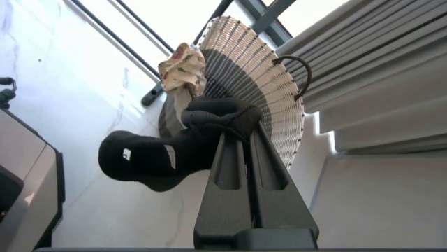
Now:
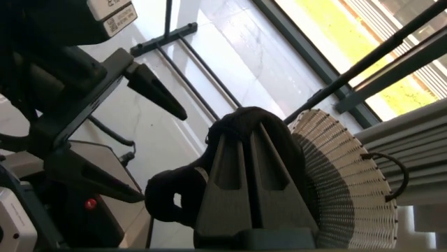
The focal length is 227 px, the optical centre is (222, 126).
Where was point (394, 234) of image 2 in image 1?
[301, 126]
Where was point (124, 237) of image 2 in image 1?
[24, 187]
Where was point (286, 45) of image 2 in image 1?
out of view
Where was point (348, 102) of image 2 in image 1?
[264, 21]
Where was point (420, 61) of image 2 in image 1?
out of view
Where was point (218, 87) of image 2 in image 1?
[120, 9]
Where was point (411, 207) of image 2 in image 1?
[317, 112]
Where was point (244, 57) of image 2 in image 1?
out of view
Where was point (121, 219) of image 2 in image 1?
[14, 167]
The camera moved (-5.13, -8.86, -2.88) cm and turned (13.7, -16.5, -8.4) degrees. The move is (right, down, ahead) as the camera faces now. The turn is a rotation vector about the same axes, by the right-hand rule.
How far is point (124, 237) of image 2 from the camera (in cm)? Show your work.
Same point in image 1: (24, 187)
Lens distortion: too large to triangulate
Estimated depth ≈ 59.4 cm
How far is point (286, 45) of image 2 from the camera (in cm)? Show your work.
Same point in image 1: out of view, so can't triangulate
Estimated depth ≈ 141.5 cm
